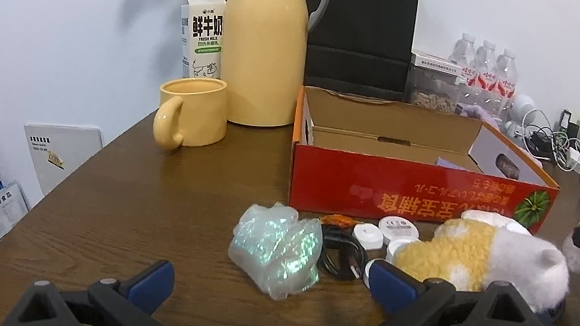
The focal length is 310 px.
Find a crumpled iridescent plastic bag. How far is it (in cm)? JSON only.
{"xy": [278, 249], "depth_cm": 19.3}
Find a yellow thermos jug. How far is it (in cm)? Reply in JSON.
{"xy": [266, 36], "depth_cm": 40.9}
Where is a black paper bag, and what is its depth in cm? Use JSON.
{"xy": [360, 24], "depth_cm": 50.9}
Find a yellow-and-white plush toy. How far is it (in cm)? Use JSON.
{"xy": [479, 253], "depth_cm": 17.1}
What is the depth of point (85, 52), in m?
0.72
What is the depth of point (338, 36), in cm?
53.1
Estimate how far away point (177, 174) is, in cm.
34.5
